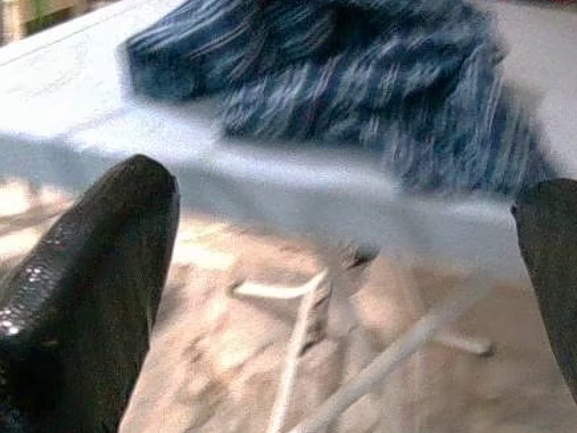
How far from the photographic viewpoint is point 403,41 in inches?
12.58

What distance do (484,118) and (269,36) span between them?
0.14m

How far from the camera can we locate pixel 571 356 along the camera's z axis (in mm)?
83

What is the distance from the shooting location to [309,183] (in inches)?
12.11

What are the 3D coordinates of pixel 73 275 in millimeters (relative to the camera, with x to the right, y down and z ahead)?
(-25, 7, 65)

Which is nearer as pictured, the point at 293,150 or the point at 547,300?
the point at 547,300

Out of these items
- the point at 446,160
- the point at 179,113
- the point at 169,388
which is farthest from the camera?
the point at 169,388

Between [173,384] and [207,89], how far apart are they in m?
0.86

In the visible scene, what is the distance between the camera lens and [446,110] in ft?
1.00

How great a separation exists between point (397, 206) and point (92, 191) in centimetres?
23.6

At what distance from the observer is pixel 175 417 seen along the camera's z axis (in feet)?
3.35

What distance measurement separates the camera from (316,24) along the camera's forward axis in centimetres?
33.6

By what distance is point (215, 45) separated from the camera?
320mm

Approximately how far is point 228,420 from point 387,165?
845 millimetres

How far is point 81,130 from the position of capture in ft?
1.16

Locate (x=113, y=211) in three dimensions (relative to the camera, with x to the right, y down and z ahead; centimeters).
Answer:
(-2.5, -0.1, 7.6)

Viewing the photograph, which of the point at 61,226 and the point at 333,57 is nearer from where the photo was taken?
the point at 61,226

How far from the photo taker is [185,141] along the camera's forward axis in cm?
34.3

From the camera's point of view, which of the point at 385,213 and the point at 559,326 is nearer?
the point at 559,326

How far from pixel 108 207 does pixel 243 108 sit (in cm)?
24.9

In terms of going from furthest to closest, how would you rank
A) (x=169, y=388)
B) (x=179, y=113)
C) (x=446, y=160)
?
(x=169, y=388), (x=179, y=113), (x=446, y=160)

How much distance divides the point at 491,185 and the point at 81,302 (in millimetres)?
261

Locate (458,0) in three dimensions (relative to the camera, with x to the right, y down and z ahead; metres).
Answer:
(0.122, -0.155, 0.373)
